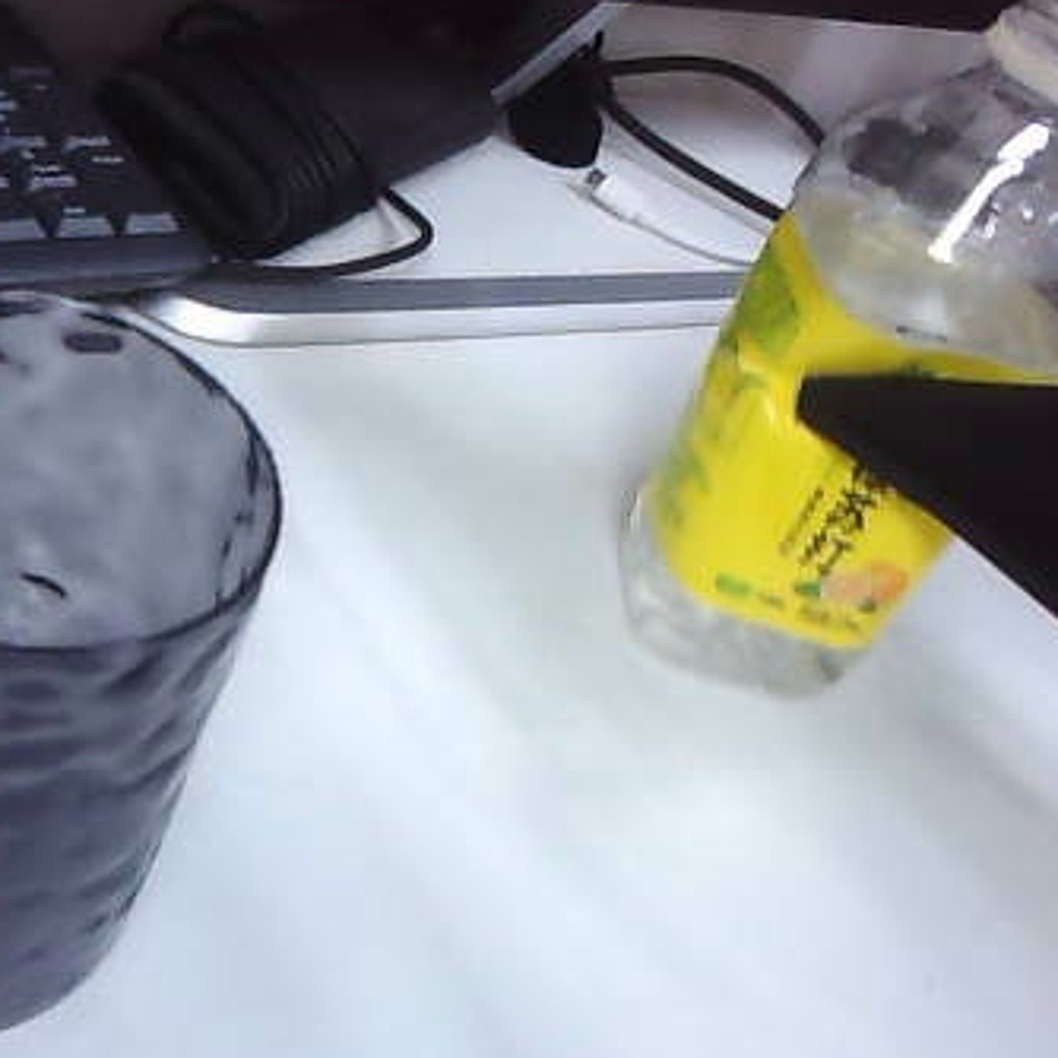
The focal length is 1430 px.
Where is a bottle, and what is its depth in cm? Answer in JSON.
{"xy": [951, 239], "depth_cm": 28.8}
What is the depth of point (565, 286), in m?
0.470
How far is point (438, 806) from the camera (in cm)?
30.3
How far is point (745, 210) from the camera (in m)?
0.563
